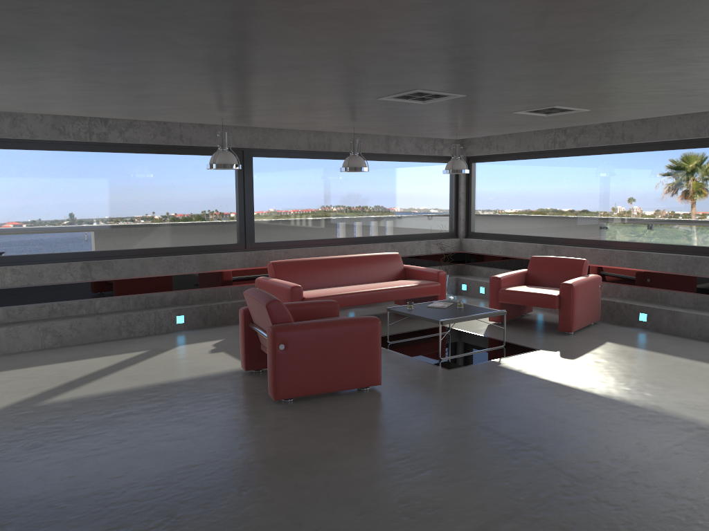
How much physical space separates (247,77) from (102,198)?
4187mm

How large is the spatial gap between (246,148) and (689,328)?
634 cm

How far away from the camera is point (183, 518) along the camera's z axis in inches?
134

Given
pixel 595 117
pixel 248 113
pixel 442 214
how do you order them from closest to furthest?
pixel 248 113, pixel 595 117, pixel 442 214

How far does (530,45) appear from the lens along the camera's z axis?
3.60 meters

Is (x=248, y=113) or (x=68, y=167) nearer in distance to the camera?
(x=248, y=113)

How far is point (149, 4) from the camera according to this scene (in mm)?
2788

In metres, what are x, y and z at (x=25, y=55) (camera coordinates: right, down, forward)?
(-2.02, -1.29, 3.78)

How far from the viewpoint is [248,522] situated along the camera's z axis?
11.0 feet

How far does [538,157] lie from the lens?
9920 mm

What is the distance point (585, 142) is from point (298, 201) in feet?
14.3

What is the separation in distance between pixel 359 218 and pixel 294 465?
6491 millimetres

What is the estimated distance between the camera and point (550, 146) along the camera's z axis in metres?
9.54

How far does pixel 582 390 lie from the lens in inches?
219

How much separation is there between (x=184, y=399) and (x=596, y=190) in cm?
674

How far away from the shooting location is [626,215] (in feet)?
28.8

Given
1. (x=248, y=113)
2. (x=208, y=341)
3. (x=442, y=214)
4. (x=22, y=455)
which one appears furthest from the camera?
(x=442, y=214)

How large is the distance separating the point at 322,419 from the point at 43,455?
2.00 metres

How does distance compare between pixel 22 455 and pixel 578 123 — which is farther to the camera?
pixel 578 123

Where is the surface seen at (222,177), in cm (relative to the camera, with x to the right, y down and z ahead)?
(-189, -126, 878)

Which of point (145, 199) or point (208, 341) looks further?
point (145, 199)

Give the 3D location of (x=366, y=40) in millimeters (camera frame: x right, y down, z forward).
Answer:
(68, -1271, 3462)

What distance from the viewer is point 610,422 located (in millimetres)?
4783
